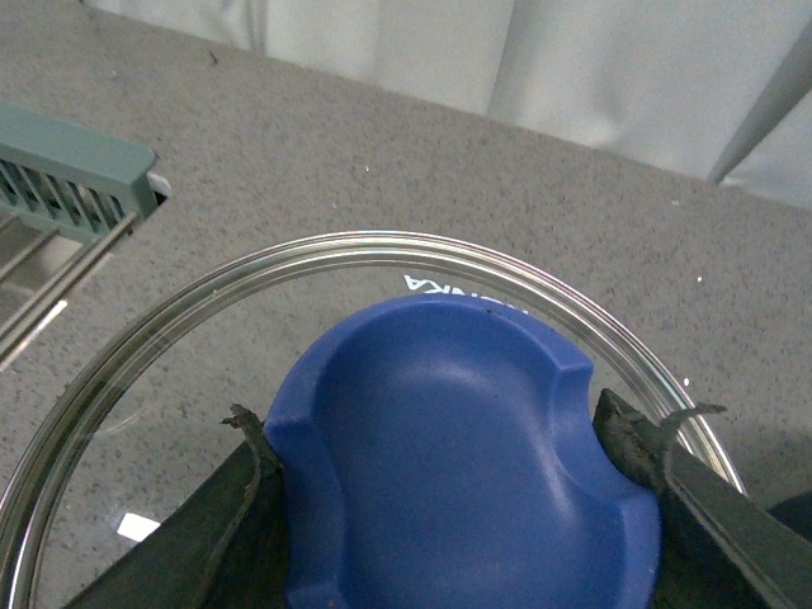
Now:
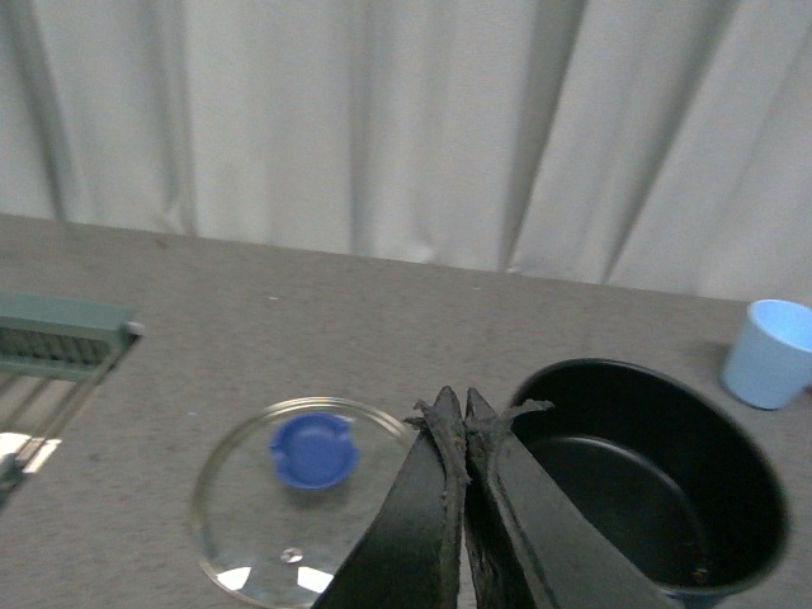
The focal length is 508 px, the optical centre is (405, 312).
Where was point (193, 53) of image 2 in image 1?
out of view
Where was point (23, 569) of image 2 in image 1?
out of view
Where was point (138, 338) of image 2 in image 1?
[164, 200]
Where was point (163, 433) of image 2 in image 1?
[173, 376]
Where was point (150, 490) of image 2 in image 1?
[138, 484]
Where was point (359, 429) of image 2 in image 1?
hidden
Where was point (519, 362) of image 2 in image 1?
[748, 345]
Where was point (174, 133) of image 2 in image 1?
out of view
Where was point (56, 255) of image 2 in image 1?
[66, 53]
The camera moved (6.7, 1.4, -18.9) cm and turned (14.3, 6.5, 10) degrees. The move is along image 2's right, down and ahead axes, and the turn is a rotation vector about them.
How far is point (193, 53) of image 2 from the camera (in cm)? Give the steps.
Same point in image 1: out of view, so can't triangulate
Estimated depth ≈ 52.2 cm
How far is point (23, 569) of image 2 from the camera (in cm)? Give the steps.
Same point in image 1: out of view, so can't triangulate
Estimated depth ≈ 31.4 cm
